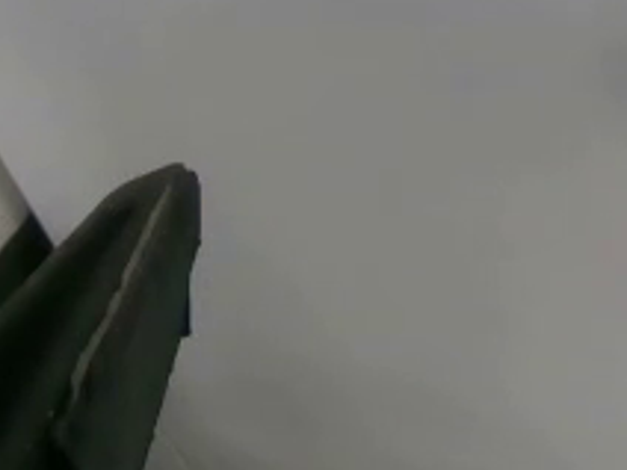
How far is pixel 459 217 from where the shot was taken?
0.35 meters

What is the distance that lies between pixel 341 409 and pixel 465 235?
0.584 ft

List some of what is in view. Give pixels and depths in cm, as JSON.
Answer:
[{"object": "white cabinet door", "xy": [557, 140], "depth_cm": 30.7}]

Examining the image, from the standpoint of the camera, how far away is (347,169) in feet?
1.18

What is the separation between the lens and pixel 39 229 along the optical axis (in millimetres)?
502

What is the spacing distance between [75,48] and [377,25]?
0.13 m

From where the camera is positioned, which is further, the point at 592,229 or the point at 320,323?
the point at 320,323

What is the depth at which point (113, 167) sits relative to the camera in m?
0.42

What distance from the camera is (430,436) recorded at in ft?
1.61

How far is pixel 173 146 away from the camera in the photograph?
1.294ft

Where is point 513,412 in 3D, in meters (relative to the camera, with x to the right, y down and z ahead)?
(0.093, 0.082, 0.443)

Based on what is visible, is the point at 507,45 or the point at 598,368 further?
the point at 598,368

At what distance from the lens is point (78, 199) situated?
45.6 centimetres

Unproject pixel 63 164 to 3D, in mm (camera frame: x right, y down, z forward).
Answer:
(-104, -31, 440)

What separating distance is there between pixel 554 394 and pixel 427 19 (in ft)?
0.66

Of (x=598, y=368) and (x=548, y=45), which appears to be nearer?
(x=548, y=45)

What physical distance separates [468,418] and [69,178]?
0.696 ft

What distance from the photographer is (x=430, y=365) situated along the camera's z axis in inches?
17.36
